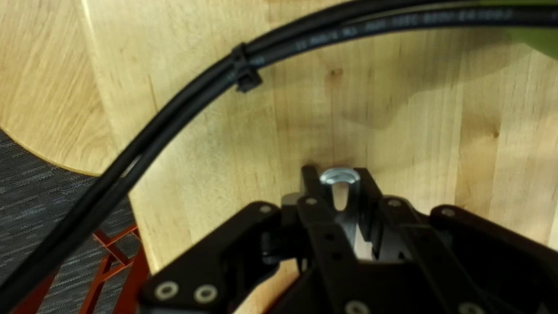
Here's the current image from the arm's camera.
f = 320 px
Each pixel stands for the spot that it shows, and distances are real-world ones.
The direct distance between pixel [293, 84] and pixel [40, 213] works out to 52.6 in.
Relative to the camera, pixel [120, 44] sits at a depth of 5.6 in.
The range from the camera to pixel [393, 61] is 6.5 in.
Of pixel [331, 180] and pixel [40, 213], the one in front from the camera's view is pixel [331, 180].
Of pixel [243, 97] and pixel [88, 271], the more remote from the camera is pixel [88, 271].
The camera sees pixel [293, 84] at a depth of 6.3 in.
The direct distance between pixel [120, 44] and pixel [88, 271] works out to 54.2 in.
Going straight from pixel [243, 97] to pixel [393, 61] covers 3.1 in.
